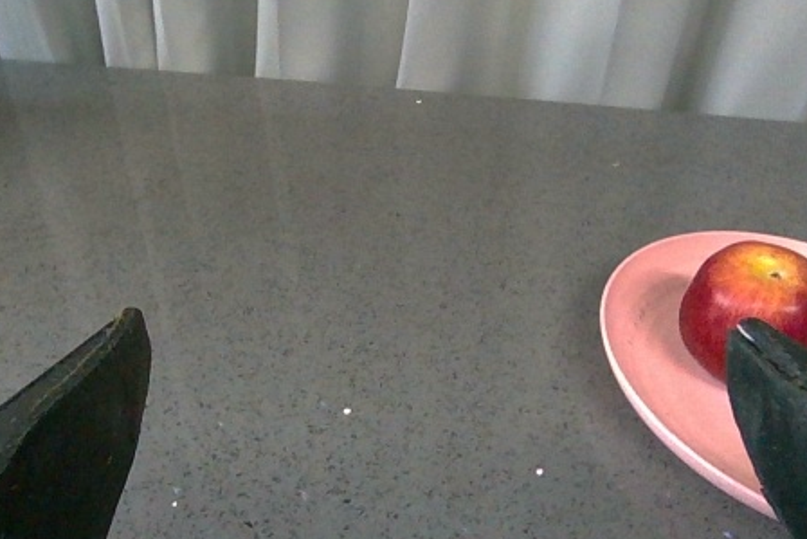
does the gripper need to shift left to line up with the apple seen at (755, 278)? No
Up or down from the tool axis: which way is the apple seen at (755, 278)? down
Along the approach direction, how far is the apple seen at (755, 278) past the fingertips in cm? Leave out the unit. 22.4
